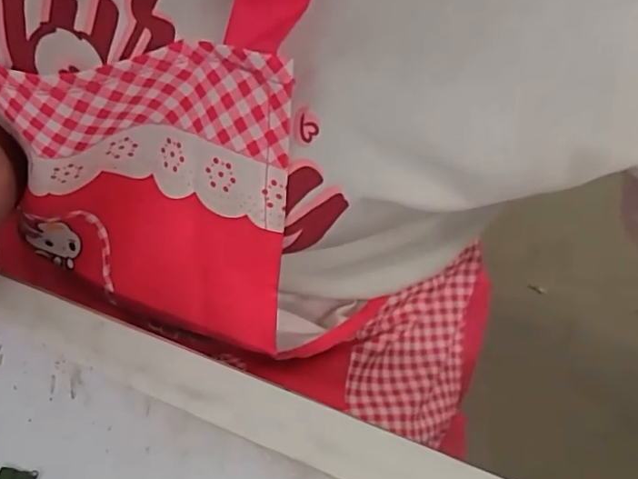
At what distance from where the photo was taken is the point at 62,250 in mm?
288

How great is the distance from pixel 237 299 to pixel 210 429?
66mm

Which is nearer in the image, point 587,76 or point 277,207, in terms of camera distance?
point 587,76

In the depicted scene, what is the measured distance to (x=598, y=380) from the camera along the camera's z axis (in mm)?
1163

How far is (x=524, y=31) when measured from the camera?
0.585ft

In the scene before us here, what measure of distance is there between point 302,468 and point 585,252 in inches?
47.95

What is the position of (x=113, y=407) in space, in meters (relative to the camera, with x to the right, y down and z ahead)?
(-0.083, 0.067, 0.205)

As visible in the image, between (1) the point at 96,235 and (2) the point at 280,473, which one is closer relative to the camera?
(2) the point at 280,473

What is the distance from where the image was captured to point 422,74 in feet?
0.611

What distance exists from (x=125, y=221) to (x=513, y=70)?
0.547 feet

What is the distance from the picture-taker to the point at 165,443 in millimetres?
199

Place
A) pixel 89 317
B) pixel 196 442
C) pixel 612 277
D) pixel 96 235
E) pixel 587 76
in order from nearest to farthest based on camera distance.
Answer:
pixel 587 76
pixel 196 442
pixel 89 317
pixel 96 235
pixel 612 277

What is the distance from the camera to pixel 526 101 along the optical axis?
0.601 ft

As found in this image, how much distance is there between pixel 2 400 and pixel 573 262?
126.3cm

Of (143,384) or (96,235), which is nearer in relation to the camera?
(143,384)

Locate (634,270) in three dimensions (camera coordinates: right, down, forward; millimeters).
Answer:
(618, 73, 1245)

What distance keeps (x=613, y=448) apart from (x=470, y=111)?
110.8 centimetres

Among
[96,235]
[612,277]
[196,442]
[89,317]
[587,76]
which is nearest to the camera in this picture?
[587,76]

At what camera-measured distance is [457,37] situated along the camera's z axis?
182 mm

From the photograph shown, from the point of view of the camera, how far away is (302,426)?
211 millimetres

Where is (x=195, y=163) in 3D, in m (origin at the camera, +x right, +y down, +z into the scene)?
(-0.049, -0.030, 0.217)

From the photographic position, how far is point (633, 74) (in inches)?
6.99
